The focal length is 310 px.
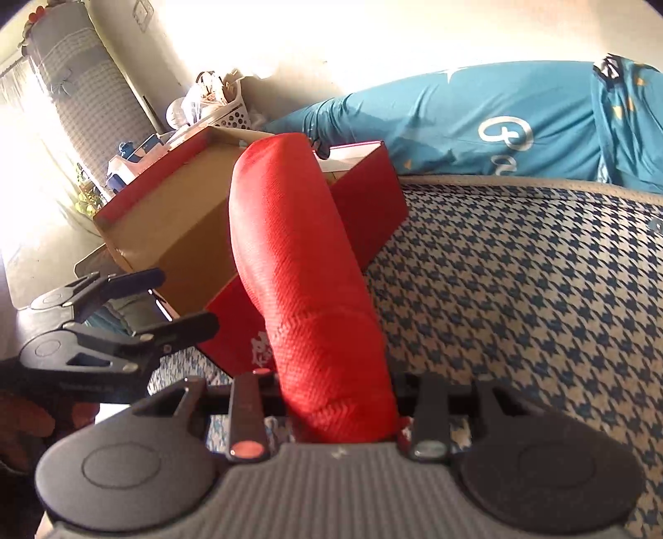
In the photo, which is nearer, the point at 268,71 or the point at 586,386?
the point at 586,386

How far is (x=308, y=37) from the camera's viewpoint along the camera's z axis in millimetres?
498

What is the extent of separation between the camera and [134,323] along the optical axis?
48.9 cm

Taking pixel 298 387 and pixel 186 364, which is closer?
pixel 298 387

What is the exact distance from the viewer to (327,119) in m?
0.56

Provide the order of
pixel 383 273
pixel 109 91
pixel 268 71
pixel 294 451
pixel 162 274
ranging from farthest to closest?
pixel 109 91 → pixel 268 71 → pixel 383 273 → pixel 162 274 → pixel 294 451

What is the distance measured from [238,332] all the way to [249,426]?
0.23m

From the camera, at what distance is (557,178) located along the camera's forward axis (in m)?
0.32

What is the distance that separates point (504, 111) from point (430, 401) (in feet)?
1.41

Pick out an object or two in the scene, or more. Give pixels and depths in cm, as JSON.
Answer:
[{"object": "blue-and-white houndstooth mat", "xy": [518, 299], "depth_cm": 26.3}, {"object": "box", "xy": [373, 207], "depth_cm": 38.2}]

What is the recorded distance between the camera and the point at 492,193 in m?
0.39

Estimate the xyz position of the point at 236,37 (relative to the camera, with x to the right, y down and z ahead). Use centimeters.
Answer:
(-27.1, -66.4, 58.0)

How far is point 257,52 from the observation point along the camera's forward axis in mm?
594

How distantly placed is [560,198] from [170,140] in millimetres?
793

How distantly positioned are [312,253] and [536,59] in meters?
0.48

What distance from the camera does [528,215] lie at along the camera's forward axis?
324mm

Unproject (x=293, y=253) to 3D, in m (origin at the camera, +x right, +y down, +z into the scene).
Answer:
(-0.016, -0.013, 0.110)

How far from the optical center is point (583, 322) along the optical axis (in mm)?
211
